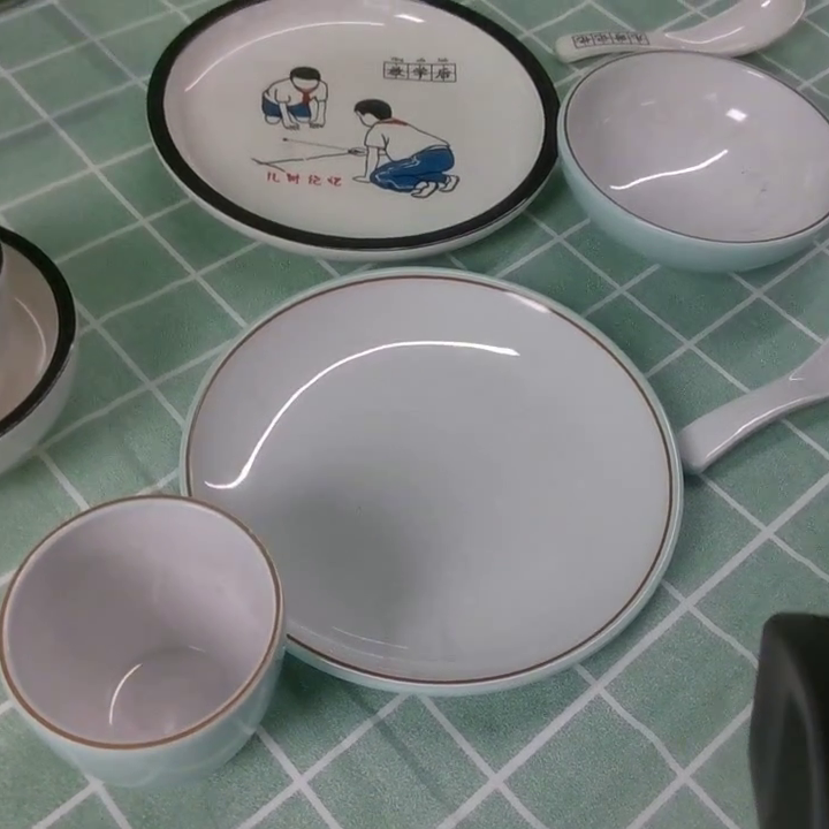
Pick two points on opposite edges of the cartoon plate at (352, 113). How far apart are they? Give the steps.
True size ~ 18.2 cm
Edges: (151, 130), (555, 130)
Size in the image = 555 - 151 = 404 px
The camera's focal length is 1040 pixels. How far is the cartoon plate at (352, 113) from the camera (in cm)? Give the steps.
Depth = focal length * true size / size in the image = 1040 * 18.2 / 404 = 46.9 cm
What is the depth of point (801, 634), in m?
0.108
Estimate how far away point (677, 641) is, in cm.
36.4
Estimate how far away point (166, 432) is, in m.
0.394
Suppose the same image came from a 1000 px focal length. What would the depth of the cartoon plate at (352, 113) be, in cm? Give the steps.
Depth = focal length * true size / size in the image = 1000 * 18.2 / 404 = 45.0 cm
